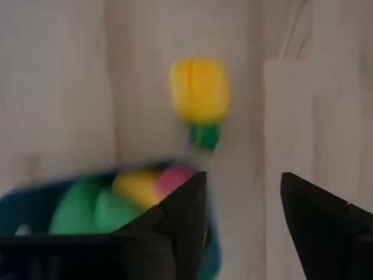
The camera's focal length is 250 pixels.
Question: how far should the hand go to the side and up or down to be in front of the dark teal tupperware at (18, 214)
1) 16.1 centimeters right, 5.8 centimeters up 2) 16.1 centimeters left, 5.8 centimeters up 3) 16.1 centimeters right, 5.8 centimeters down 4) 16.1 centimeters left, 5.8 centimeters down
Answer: 4

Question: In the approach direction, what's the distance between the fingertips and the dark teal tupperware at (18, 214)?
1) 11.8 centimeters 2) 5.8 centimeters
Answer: 2

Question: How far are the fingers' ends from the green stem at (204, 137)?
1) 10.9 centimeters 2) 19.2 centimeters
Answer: 1

